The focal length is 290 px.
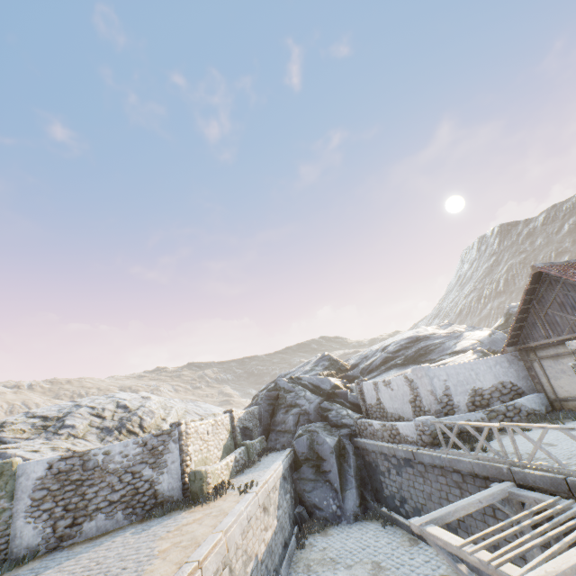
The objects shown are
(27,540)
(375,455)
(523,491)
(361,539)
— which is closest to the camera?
(523,491)

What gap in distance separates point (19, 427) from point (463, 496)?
23456 millimetres

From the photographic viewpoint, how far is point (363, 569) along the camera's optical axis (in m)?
10.8

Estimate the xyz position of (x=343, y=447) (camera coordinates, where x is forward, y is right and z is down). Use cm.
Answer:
(1723, 331, 956)

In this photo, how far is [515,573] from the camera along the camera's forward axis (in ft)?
15.4

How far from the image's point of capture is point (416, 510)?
40.2ft

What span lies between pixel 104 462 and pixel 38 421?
460 inches

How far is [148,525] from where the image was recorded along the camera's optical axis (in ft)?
34.2

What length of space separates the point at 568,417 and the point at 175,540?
1511cm

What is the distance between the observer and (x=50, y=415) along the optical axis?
19.5 m

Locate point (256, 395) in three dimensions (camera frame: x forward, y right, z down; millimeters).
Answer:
(33406, -3706, 12475)

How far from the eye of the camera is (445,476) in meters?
10.8

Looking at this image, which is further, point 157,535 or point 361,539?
point 361,539

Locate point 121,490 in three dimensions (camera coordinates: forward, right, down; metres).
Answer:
(11.39, -6.57, 7.99)

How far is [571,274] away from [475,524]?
31.4 feet

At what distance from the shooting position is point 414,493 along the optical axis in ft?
40.7

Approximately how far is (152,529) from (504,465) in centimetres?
1155

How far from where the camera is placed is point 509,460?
27.2ft

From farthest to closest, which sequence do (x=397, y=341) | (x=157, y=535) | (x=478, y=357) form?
(x=397, y=341)
(x=478, y=357)
(x=157, y=535)

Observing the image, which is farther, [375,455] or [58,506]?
[375,455]

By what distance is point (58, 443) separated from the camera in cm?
1456

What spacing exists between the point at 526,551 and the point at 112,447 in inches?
527

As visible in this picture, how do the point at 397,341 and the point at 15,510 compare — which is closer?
the point at 15,510
